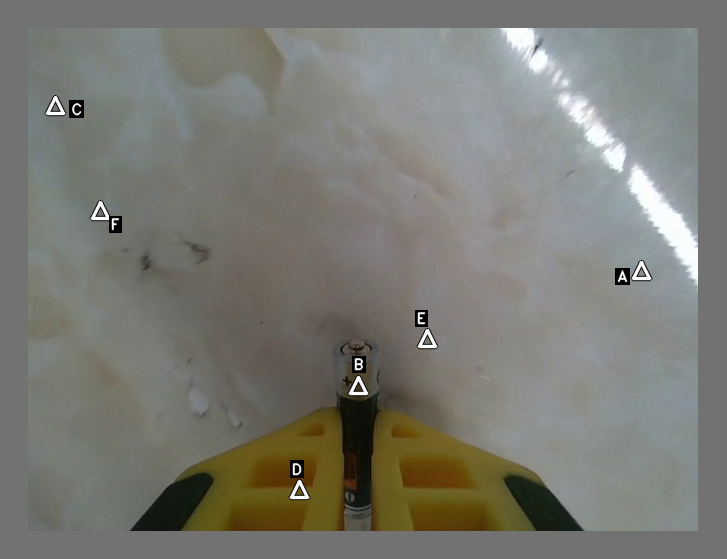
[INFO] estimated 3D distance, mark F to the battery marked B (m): 0.083
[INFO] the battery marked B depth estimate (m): 0.088
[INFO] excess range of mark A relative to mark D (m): 0.026
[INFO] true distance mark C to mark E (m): 0.112
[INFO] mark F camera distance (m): 0.109
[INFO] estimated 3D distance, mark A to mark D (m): 0.081
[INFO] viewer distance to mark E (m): 0.099
